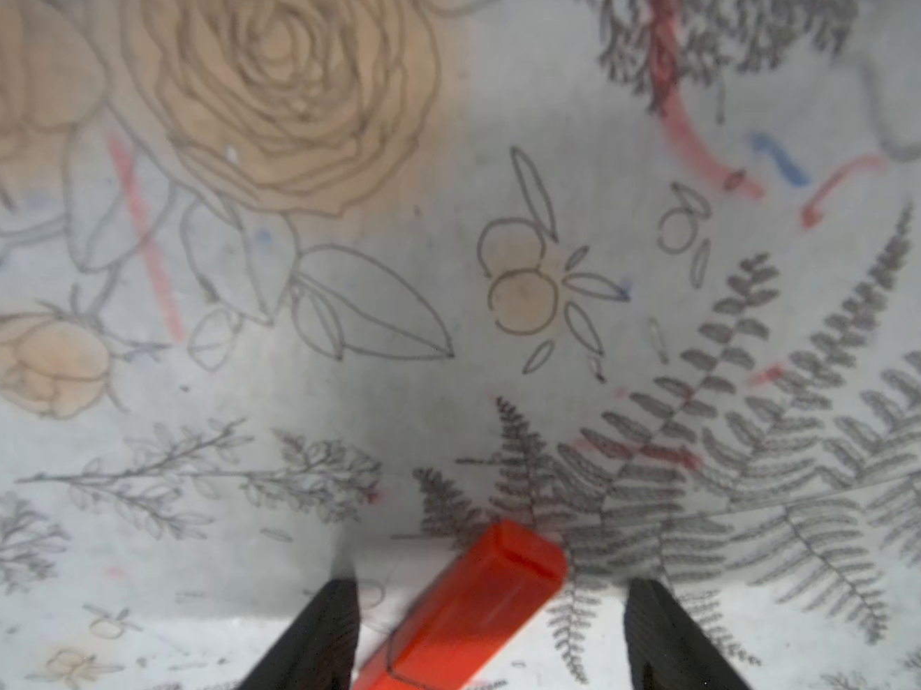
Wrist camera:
- I need to know whether the red usb flash drive located at column 496, row 587 is less than 24 millimetres from the hand's fingertips.
- Yes.
